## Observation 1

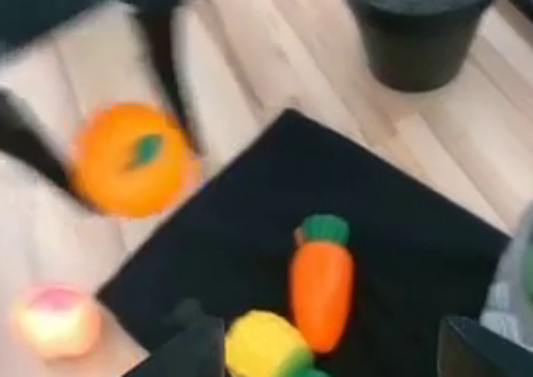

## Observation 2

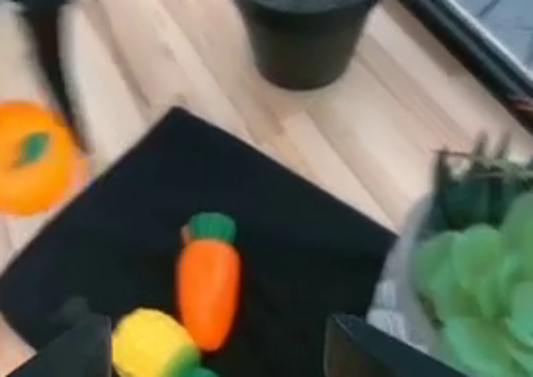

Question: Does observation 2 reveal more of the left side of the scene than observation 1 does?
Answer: no

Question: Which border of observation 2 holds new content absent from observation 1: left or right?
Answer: right

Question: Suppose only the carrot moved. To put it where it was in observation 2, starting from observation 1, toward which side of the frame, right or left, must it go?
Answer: left

